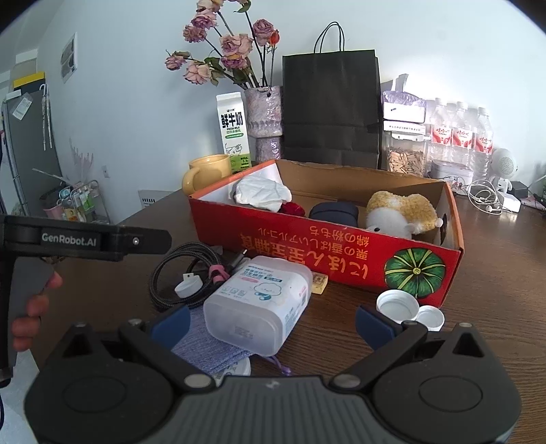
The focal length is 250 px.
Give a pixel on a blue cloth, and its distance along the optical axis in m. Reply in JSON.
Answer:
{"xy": [208, 345], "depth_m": 0.192}

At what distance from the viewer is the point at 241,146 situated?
675mm

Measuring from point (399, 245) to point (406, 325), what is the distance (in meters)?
0.133

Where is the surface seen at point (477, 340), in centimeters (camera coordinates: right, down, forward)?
(7.1, 3.2, 6.3)

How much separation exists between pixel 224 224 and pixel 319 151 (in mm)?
424

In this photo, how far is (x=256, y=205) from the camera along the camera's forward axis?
1.058 feet

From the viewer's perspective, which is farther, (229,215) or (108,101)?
(108,101)

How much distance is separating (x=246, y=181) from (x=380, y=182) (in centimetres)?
22.3

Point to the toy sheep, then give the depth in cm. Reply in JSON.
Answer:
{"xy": [392, 215], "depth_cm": 28.4}

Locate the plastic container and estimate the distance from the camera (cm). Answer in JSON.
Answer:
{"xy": [259, 301], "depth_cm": 18.0}

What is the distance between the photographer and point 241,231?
302 millimetres

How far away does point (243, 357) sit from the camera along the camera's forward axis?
18.3 centimetres

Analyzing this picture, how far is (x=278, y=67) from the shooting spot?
62.8 cm

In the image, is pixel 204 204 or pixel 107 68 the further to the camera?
pixel 107 68

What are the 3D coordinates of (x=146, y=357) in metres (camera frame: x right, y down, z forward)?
(-0.037, 0.032, 0.063)

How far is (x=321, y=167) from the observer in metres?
0.444

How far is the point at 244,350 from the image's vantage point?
0.613 ft

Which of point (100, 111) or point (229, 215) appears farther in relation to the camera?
point (100, 111)

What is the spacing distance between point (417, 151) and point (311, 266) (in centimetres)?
44.4

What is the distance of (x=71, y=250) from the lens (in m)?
0.105
